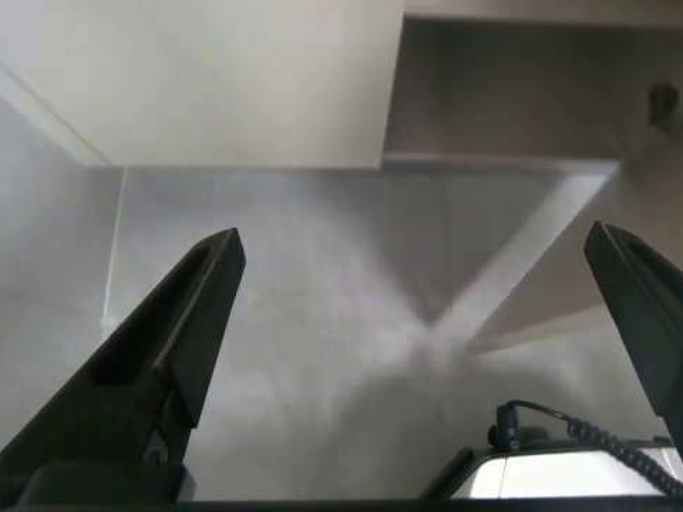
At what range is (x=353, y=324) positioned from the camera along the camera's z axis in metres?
0.725

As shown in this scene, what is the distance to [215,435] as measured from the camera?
0.693 metres

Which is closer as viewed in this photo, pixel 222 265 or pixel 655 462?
pixel 222 265

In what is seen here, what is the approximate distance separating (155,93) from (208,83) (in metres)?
0.061

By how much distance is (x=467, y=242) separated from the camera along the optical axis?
0.756 m

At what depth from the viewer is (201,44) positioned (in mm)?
427

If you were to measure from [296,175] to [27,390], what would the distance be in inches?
18.21

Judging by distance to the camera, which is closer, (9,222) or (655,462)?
(655,462)

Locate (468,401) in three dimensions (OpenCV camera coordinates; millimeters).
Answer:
(196, 224, 699)

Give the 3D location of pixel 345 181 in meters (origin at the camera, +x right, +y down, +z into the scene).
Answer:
(0.007, -0.124, 0.781)

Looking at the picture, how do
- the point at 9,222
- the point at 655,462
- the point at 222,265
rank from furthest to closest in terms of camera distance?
the point at 9,222 > the point at 655,462 > the point at 222,265

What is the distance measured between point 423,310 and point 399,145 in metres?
0.266

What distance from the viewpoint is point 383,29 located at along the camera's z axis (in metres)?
0.399

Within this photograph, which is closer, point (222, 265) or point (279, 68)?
point (222, 265)

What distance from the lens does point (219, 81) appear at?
478mm

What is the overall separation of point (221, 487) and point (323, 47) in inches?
23.62

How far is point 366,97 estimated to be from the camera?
49.4cm

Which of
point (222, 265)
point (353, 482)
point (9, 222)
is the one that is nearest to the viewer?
point (222, 265)

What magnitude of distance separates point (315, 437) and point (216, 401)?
0.154 meters

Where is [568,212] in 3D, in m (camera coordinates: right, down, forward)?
(0.392, -0.075, 0.775)

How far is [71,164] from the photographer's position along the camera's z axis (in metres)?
0.650

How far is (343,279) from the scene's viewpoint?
29.15 inches

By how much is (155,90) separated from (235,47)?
0.116 meters
